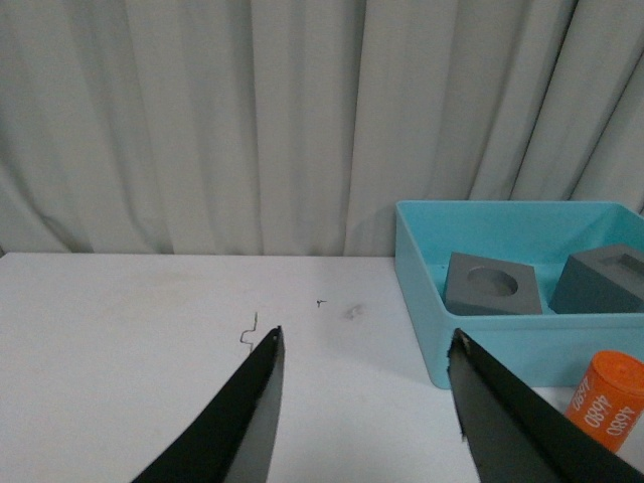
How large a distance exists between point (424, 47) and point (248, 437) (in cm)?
45.3

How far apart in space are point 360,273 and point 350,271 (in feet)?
0.049

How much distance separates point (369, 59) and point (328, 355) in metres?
0.324

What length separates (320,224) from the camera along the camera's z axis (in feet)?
1.894

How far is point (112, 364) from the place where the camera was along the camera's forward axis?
0.427 m

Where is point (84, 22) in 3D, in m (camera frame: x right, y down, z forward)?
(-0.250, -0.236, 0.418)

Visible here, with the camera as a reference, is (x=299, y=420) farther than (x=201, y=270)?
No

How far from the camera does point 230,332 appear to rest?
470 mm

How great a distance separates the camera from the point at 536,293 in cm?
40.1

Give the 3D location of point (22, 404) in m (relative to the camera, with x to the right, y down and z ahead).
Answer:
(-0.288, 0.151, 0.384)

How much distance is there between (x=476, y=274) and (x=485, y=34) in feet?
0.867

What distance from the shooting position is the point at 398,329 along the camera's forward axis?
0.477 meters

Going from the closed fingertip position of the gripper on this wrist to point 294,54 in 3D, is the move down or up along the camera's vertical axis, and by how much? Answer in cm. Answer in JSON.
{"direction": "up", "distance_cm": 23.0}

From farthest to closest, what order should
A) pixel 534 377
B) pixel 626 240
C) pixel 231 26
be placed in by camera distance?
pixel 626 240
pixel 231 26
pixel 534 377

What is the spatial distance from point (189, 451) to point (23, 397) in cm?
44.2

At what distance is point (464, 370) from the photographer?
0.289 ft

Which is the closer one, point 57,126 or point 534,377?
point 534,377

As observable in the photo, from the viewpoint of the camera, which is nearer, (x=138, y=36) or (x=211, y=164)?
(x=138, y=36)

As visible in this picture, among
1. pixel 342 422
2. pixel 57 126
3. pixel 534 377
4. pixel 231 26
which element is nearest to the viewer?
pixel 342 422

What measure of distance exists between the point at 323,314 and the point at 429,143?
25.0 cm

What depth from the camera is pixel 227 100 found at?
46.9 centimetres

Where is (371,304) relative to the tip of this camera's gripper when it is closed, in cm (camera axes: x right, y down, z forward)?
(5.5, 5.2, 41.4)

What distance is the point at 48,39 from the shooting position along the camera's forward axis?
1.375ft

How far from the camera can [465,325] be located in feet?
1.128

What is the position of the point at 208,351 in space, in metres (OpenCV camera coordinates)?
(-0.125, 0.116, 0.445)

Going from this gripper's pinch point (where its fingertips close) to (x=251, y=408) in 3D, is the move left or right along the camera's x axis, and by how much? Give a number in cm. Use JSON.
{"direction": "left", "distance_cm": 2.2}

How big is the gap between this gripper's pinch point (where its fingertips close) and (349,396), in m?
0.319
